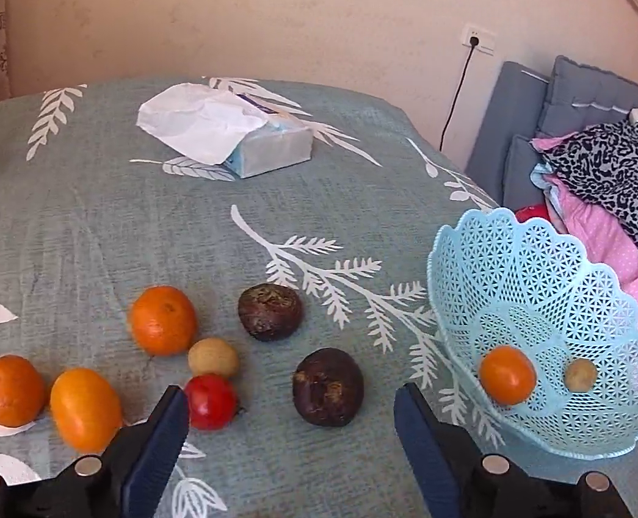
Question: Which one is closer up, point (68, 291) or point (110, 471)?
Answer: point (110, 471)

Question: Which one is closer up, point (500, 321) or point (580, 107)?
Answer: point (500, 321)

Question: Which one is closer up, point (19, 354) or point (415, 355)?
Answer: point (19, 354)

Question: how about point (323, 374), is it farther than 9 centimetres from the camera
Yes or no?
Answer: yes

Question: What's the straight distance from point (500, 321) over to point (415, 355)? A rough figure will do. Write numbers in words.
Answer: nine centimetres

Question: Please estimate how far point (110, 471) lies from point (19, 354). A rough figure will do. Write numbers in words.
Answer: seventeen centimetres

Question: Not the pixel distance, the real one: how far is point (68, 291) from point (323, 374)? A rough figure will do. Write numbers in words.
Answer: eighteen centimetres

